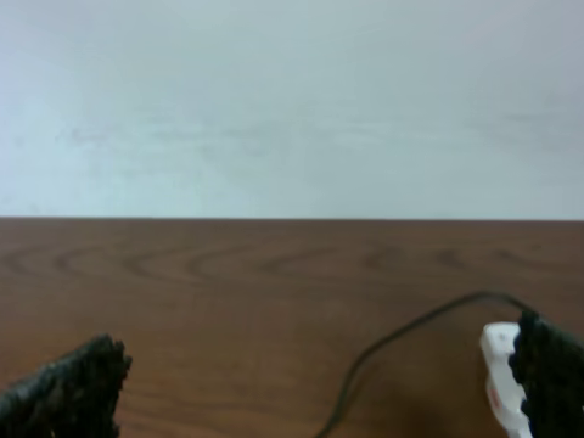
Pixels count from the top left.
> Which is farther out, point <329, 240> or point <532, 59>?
point <329, 240>
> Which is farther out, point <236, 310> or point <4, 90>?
point <4, 90>
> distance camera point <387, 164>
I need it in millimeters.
535 millimeters
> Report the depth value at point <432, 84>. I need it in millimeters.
467 millimeters
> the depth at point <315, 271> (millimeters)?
511 millimeters
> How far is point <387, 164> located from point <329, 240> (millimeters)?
132 millimeters
